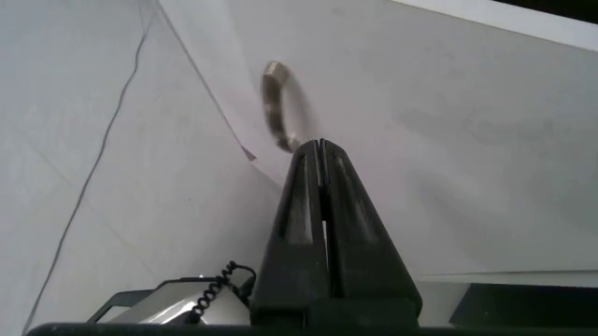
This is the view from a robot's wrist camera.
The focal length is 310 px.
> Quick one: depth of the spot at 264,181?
~91.5 cm.
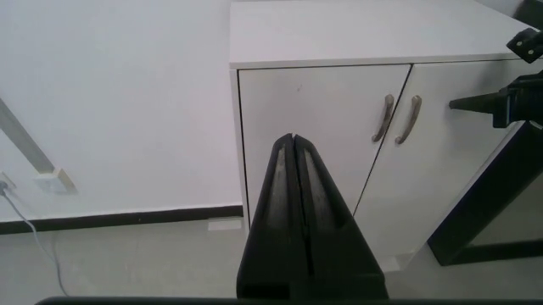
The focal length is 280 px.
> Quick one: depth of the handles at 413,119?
~42.0 cm.
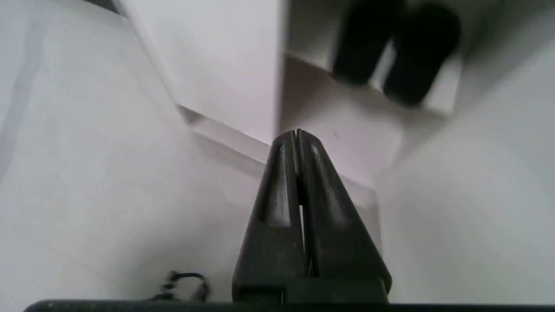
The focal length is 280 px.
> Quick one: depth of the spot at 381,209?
~70.0 cm.
